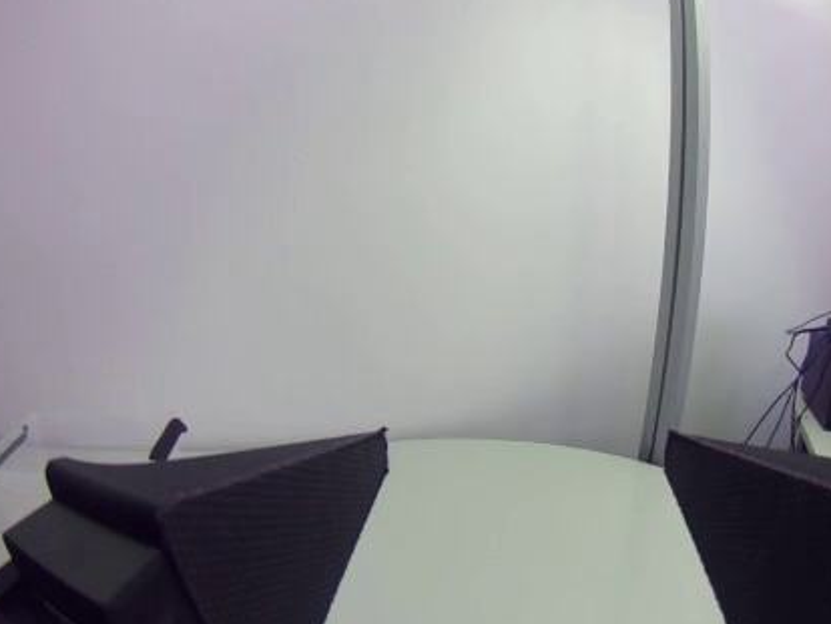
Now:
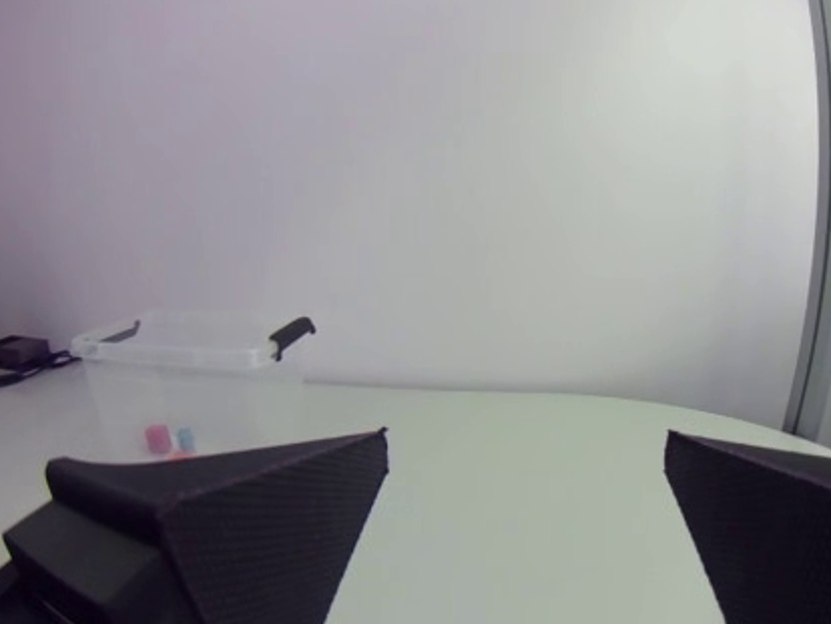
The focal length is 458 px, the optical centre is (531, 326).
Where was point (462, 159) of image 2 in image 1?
[308, 222]
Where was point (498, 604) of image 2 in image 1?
out of view
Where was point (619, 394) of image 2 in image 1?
[477, 435]
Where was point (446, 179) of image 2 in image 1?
[293, 244]
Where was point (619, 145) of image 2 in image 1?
[463, 197]
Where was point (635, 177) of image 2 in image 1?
[480, 228]
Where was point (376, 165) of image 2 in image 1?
[225, 233]
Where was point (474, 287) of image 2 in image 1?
[328, 350]
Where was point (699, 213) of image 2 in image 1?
[545, 257]
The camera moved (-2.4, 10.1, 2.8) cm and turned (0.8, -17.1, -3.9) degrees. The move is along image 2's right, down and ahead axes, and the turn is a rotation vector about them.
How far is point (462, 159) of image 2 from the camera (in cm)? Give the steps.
Same point in image 1: (308, 222)
Lens distortion: too large to triangulate
Depth ≈ 71.6 cm
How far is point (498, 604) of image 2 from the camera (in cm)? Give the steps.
Same point in image 1: out of view, so can't triangulate
Depth ≈ 31.8 cm
